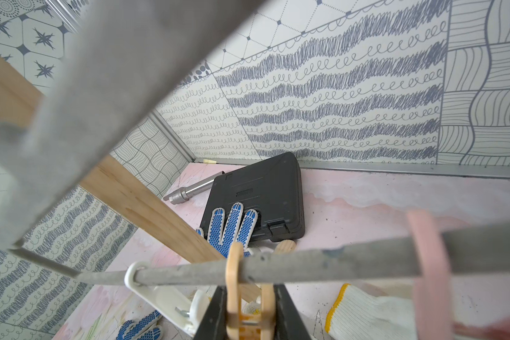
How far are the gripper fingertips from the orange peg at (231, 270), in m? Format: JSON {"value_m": 0.031}
